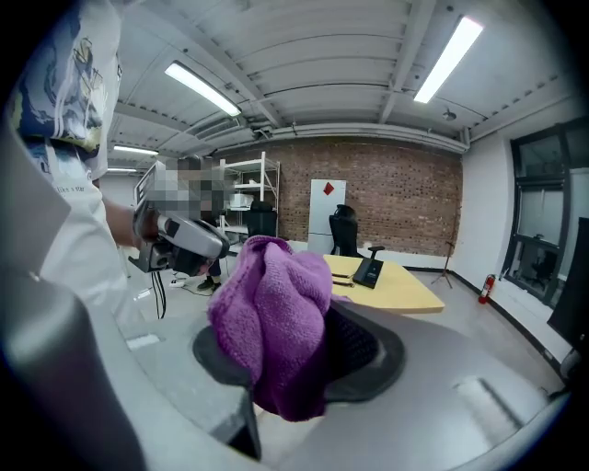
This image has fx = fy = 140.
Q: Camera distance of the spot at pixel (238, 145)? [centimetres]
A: 271.2 centimetres
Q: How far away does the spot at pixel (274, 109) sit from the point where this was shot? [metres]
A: 1.896 metres
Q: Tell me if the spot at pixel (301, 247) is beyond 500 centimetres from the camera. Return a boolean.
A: false
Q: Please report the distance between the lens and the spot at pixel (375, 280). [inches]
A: 23.3 inches
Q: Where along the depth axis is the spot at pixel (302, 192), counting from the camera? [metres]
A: 2.606 metres
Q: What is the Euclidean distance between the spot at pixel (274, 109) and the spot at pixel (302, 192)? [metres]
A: 1.582 metres
